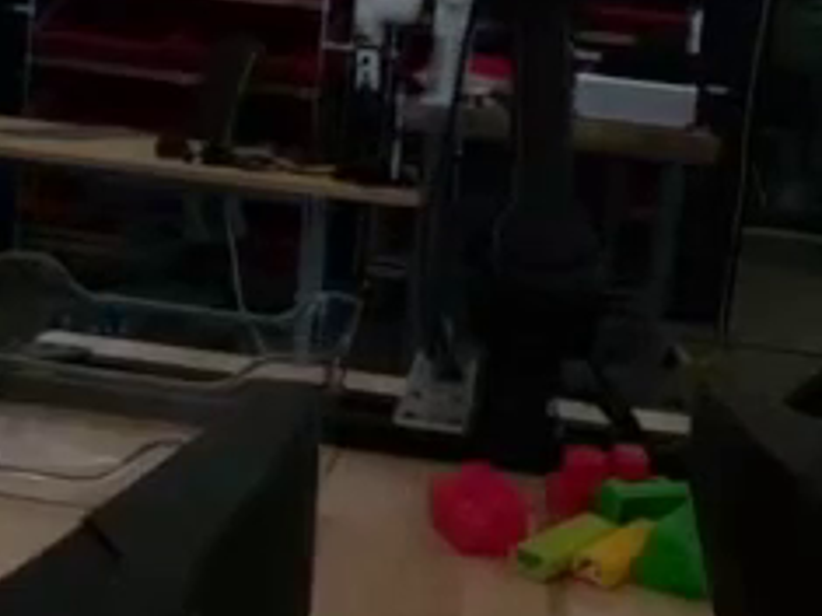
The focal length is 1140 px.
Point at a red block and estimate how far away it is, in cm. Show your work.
Pixel: (480, 512)
Edge pixels: (431, 509), (526, 509)
Span in pixels = 526 − 431 = 95 px
Physical span ≈ 5.5 cm
Depth = focal length × physical span ÷ span in pixels = 1140 × 5.5 ÷ 95 = 66.0 cm
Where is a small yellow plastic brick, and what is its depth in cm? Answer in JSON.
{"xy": [603, 561], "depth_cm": 61.6}
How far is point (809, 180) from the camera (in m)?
4.68
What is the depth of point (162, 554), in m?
0.07
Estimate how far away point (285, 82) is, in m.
3.41
